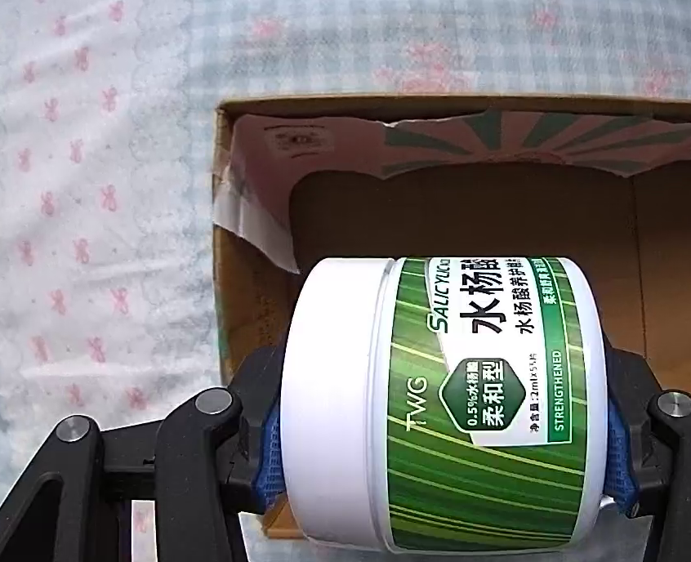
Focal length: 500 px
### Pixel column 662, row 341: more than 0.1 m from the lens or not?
yep

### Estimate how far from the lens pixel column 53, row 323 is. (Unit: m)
0.286 m, roughly.

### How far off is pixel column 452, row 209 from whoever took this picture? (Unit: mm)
That's 268 mm.

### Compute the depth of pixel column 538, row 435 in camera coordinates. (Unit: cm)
Approximately 7.0 cm.

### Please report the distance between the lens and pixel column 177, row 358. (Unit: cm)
I'd estimate 28.5 cm.

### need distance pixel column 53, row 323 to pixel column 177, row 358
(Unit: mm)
91 mm

